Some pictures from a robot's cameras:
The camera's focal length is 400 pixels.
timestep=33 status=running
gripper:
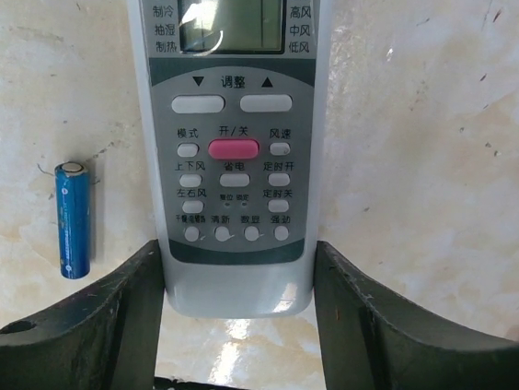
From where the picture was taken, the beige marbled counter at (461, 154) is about 14.4 centimetres away.
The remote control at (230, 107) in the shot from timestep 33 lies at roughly 11.0 centimetres from the camera.
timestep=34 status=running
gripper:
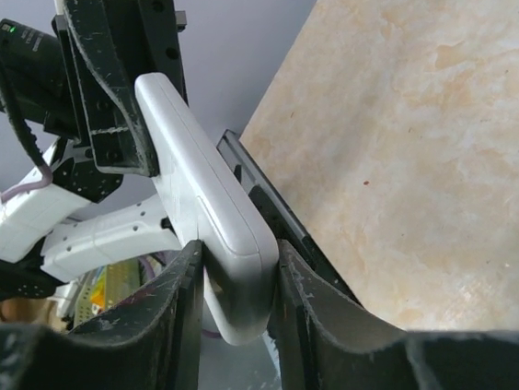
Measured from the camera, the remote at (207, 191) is 13.1 centimetres away.
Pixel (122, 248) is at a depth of 48.4 centimetres.
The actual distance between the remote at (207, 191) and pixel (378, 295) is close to 29.6 centimetres.
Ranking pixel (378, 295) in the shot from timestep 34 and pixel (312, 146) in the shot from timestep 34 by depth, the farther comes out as pixel (312, 146) in the shot from timestep 34.
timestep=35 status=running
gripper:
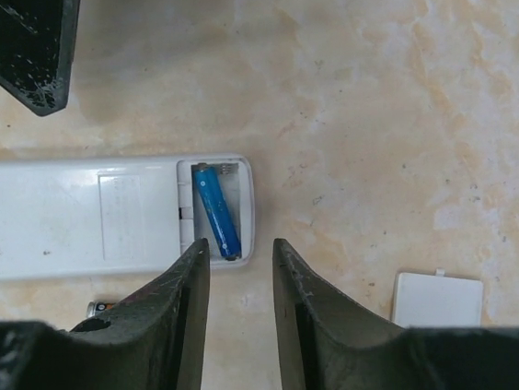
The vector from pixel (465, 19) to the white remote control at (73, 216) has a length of 21.8 centimetres.
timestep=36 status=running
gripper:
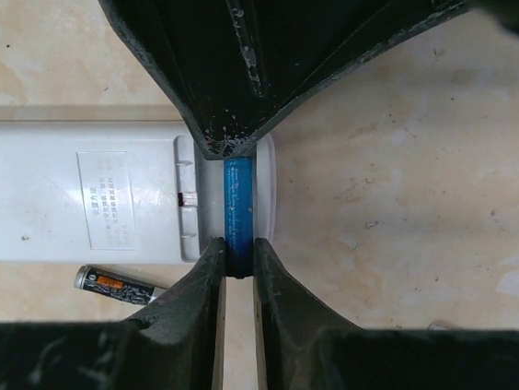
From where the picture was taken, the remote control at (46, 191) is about 14.0 centimetres away.
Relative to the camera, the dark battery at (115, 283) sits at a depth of 16.6 centimetres.
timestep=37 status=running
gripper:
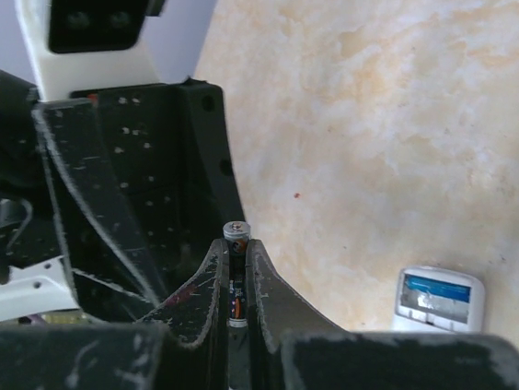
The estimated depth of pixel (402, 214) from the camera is 29.6 centimetres.
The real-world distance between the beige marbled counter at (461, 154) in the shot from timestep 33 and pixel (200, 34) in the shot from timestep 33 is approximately 10.1 centimetres.
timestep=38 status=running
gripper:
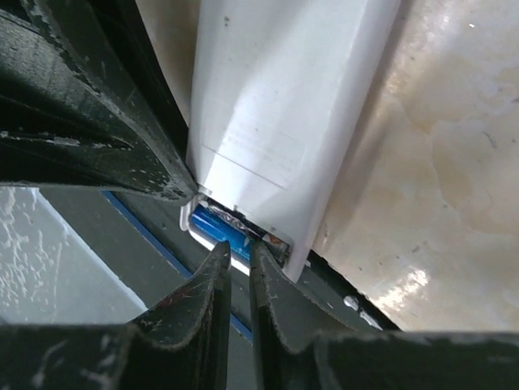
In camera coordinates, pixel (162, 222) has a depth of 19.9 centimetres.
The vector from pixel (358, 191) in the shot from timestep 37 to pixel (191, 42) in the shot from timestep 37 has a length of 45.0 centimetres.
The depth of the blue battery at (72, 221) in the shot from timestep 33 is 13.3 centimetres.
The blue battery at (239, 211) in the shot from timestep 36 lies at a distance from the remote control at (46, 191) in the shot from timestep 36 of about 6.9 centimetres.
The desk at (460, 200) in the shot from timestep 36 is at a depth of 16.1 centimetres.
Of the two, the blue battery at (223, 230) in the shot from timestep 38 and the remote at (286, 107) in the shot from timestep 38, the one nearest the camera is the remote.
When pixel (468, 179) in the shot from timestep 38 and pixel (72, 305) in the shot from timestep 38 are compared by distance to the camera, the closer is pixel (468, 179) in the shot from timestep 38.
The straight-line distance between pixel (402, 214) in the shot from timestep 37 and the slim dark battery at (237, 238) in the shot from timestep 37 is 19.3 centimetres.
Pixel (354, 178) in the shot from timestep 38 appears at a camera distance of 13.1 centimetres.
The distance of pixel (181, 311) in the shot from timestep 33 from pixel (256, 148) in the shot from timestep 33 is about 6.7 centimetres.
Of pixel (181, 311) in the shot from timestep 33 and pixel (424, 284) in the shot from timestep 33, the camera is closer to pixel (181, 311) in the shot from timestep 33.
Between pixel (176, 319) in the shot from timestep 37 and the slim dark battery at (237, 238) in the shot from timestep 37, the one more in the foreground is pixel (176, 319) in the shot from timestep 37.
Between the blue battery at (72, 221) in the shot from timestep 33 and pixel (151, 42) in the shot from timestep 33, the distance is 6.7 centimetres.
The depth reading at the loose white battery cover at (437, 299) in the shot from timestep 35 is 21.3 centimetres.
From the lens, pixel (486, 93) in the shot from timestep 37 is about 26.0 centimetres away.
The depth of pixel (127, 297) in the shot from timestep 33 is 9.2 centimetres.
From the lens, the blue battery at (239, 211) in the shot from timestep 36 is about 13.9 centimetres away.
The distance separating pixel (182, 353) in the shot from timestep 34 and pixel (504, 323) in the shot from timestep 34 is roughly 28.5 centimetres.
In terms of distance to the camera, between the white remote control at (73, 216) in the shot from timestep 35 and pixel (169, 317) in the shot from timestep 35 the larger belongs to the white remote control at (73, 216) in the shot from timestep 35.
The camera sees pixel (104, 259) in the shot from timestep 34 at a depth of 49.9 centimetres.
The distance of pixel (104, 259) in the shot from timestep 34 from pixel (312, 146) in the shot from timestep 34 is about 30.8 centimetres.
